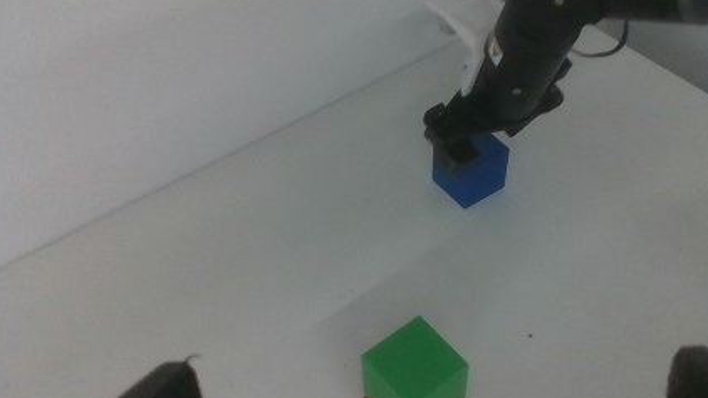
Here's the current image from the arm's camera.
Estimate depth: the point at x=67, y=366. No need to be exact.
62 centimetres
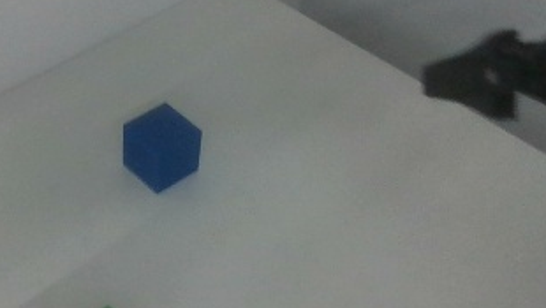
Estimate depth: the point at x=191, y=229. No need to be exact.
69 centimetres
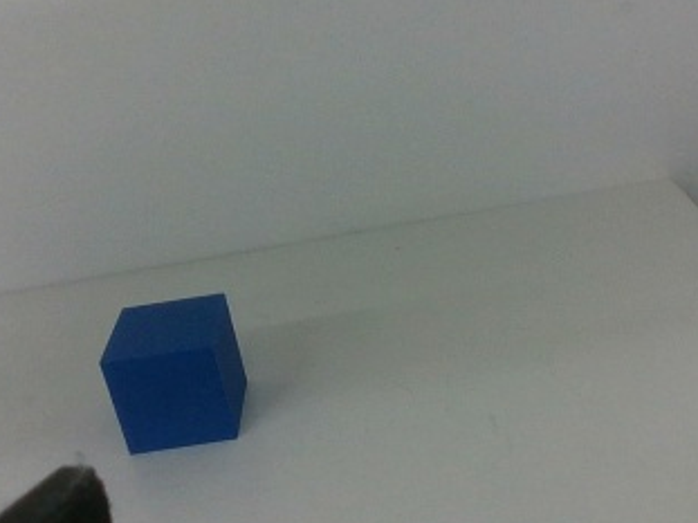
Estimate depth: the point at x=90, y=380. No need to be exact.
54 centimetres
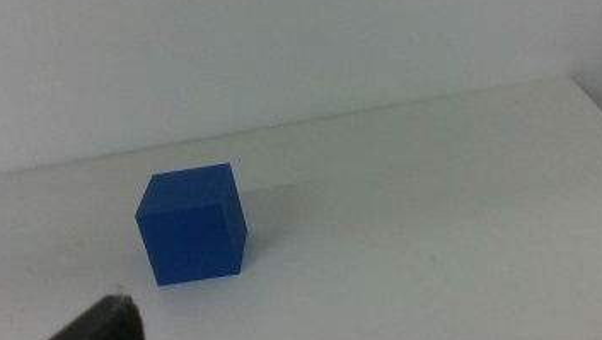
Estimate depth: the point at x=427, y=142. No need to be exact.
59 centimetres
